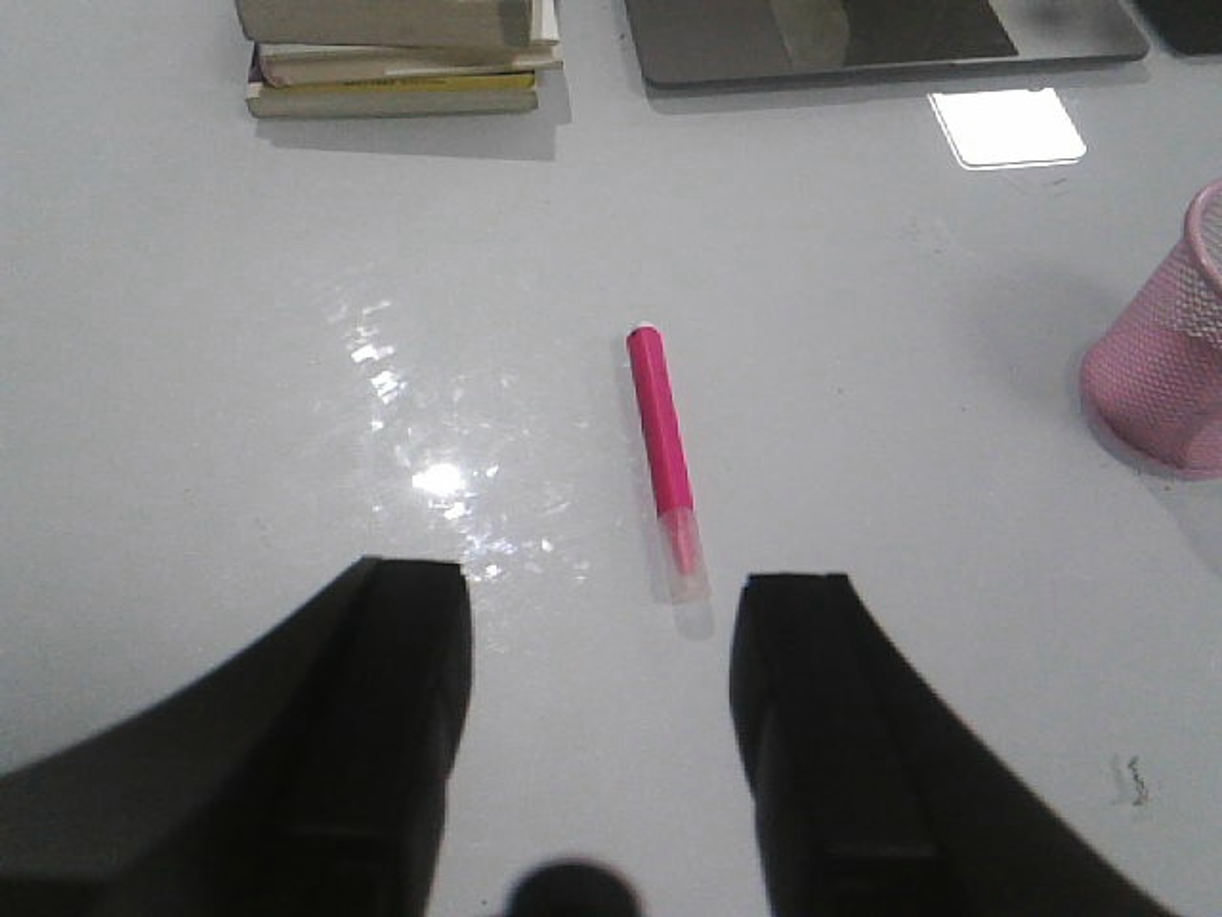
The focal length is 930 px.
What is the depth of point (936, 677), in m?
0.356
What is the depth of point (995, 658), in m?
0.361
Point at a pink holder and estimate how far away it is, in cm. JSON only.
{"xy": [1152, 373], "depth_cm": 39.0}
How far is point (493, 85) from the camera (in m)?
0.510
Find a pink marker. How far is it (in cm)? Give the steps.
Location: (659, 421)
Opposite edges: (642, 325), (691, 598)
Apparent span = sqrt((691 - 642)^2 + (598 - 325)^2) = 277 px
Physical span ≈ 12.4 cm
Distance = focal length * physical span / apparent span = 930 * 12.4 / 277 = 41.6 cm
